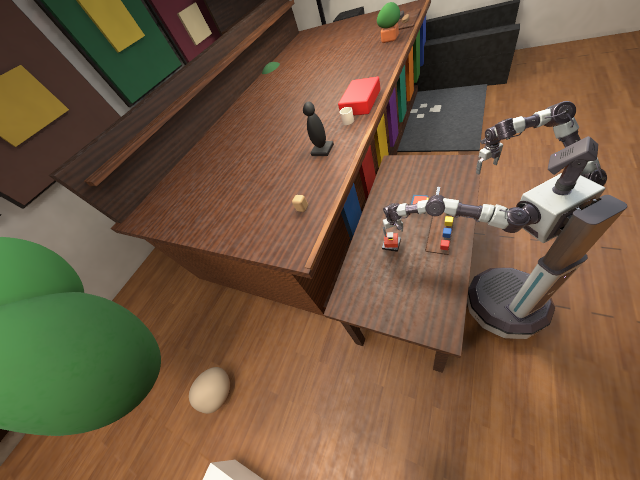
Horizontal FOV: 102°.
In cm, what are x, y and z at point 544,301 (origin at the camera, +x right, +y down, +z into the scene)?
(146.4, 40.1, 168.9)

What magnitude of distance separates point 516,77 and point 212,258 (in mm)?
4906

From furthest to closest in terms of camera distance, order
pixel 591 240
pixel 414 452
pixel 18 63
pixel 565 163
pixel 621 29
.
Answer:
pixel 621 29 → pixel 18 63 → pixel 414 452 → pixel 591 240 → pixel 565 163

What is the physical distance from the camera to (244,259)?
1.747 meters

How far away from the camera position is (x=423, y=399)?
1.943 m

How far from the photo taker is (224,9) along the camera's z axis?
4.098 m

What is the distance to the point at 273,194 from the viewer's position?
205.8cm

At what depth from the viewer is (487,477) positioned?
1.620 m

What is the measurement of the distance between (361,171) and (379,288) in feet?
3.514

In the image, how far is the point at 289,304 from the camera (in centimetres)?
269.5

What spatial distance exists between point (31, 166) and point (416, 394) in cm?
423.6

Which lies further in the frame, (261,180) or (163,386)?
(163,386)

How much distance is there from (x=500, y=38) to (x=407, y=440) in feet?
15.633

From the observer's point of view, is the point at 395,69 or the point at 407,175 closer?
the point at 407,175

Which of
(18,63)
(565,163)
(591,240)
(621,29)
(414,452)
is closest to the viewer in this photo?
(565,163)

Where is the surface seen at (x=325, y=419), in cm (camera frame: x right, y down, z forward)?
(4.4, 142.5, 205.5)

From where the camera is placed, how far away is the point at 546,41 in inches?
160.13

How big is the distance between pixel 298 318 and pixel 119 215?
1997 millimetres

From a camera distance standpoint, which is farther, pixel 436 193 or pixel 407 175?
pixel 407 175

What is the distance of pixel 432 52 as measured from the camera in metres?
3.851

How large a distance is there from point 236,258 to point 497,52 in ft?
14.599

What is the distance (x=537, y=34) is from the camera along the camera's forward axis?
4.041m

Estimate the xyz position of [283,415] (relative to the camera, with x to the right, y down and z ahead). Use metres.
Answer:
(-0.304, 1.464, 2.160)
